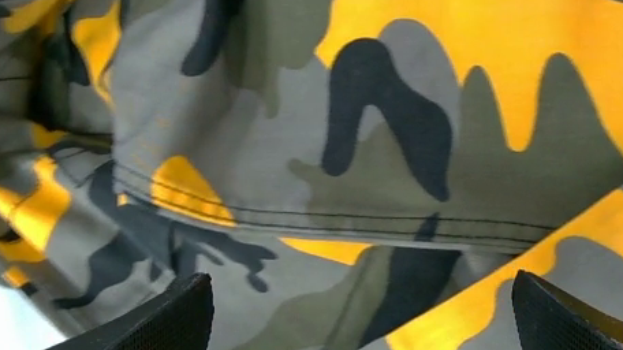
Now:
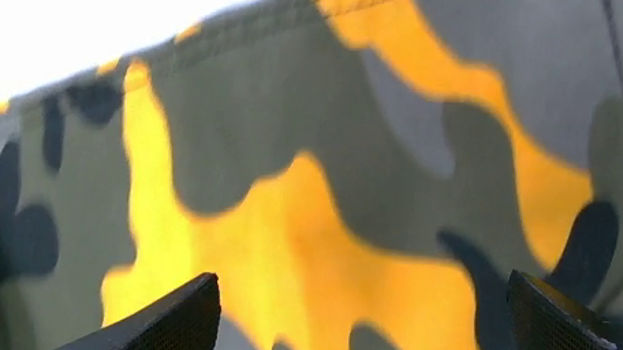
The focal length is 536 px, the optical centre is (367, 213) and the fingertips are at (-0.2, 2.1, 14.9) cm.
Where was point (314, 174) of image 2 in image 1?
out of view
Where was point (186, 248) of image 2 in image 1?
out of view
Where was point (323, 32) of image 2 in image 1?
out of view
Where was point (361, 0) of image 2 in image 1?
out of view
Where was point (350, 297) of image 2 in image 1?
[554, 29]
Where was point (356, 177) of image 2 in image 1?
out of view
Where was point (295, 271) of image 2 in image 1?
[509, 0]
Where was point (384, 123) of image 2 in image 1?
out of view
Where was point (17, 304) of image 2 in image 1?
[258, 11]
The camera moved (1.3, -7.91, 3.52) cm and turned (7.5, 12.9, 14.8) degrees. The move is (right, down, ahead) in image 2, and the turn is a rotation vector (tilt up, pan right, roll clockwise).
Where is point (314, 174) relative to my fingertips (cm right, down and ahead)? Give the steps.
Match in image 1: out of view, so can't triangulate
Depth by eye ≈ 18.0 cm
Right of the camera = (x − centre x) × depth ÷ focal length = (314 − 367) × 18.0 ÷ 536 = -1.8 cm
Down from the camera = (y − centre y) × depth ÷ focal length = (174 − 213) × 18.0 ÷ 536 = -1.3 cm
From the fingertips = (right, down, depth) − fingertips = (-1.8, -1.3, 18.0) − (-0.2, 2.1, 14.9) = (-1.6, -3.4, 3.1) cm
If I closed now, would that point be between the fingertips? no
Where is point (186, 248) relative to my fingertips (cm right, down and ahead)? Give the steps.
Match in image 1: out of view, so can't triangulate
Depth by eye ≈ 19.4 cm
Right of the camera = (x − centre x) × depth ÷ focal length = (186 − 367) × 19.4 ÷ 536 = -6.6 cm
Down from the camera = (y − centre y) × depth ÷ focal length = (248 − 213) × 19.4 ÷ 536 = 1.3 cm
From the fingertips = (right, down, depth) − fingertips = (-6.6, 1.3, 19.4) − (-0.2, 2.1, 14.9) = (-6.4, -0.8, 4.5) cm
If I closed now, would that point be between the fingertips? no
